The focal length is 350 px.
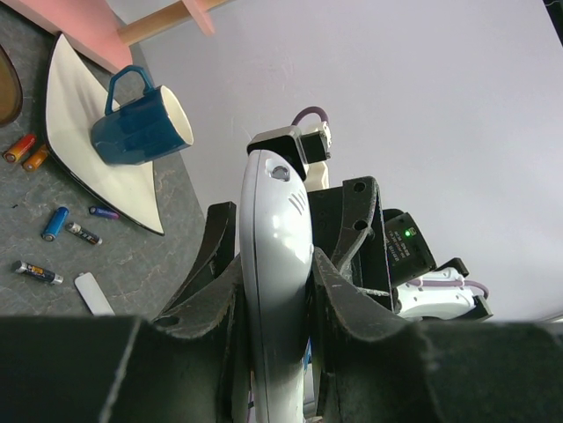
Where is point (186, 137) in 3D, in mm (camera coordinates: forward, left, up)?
(472, 137, 103)

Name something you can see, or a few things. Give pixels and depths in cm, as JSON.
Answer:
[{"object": "white cover strip", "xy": [92, 293], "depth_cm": 34.9}, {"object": "remote", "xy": [275, 230], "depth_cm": 8.7}]

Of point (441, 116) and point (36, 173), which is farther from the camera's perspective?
point (441, 116)

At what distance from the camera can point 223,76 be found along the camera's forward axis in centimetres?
84.5

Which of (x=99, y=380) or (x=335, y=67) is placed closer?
(x=99, y=380)

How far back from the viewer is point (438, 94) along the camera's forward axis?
0.804 meters

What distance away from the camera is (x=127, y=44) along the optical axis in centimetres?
64.3

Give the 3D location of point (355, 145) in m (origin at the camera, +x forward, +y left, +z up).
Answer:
(0.820, -0.164, 0.158)

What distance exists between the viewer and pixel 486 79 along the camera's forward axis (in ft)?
2.610

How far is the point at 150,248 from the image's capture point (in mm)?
507

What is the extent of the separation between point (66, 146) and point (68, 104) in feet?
0.245

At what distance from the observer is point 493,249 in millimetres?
797

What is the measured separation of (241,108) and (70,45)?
0.415 metres

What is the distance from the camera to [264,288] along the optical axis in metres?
0.090

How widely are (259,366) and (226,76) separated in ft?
2.783

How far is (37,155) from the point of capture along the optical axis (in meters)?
0.336

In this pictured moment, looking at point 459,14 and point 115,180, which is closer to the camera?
point 115,180

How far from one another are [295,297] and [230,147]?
781 mm
